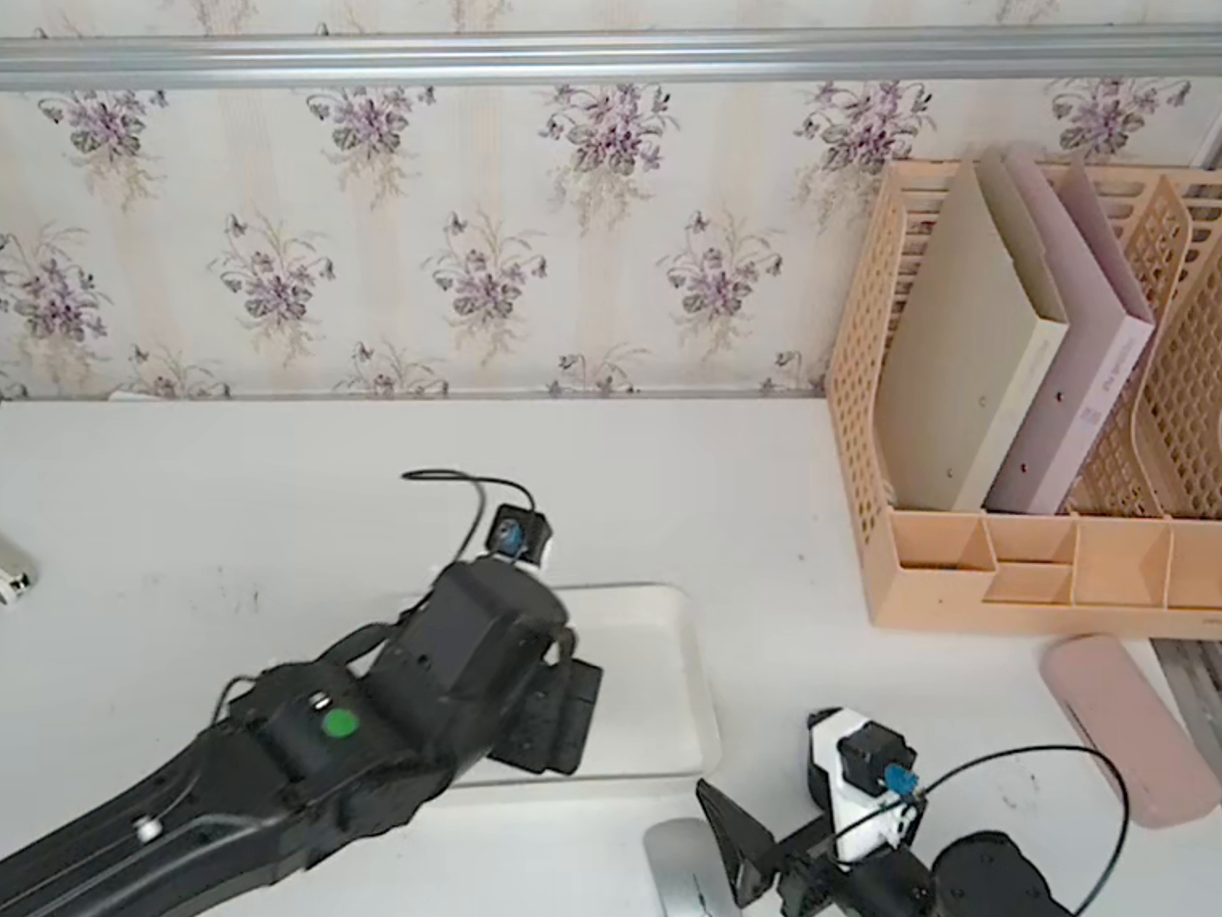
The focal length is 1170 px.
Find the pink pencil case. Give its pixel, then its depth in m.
(1110, 695), 0.987 m
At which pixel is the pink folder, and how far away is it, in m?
(1103, 343), 0.882 m
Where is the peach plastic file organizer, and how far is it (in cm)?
(1161, 530), 101.5 cm
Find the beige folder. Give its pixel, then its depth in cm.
(968, 340), 101.8 cm
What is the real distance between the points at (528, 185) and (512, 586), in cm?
61.5
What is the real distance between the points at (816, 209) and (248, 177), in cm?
53.5
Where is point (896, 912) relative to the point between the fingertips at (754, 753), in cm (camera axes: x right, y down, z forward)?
6.1, 7.1, -10.4
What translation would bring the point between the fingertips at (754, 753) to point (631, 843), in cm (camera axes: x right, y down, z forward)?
-7.0, 9.8, 12.9
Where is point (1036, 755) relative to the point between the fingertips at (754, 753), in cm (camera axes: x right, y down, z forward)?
12.1, -3.1, -15.3
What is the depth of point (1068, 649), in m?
1.02
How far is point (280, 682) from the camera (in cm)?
54.2
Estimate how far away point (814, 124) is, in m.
1.06
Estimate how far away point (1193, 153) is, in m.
1.06
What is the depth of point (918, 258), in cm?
111.2
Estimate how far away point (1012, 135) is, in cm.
106.1
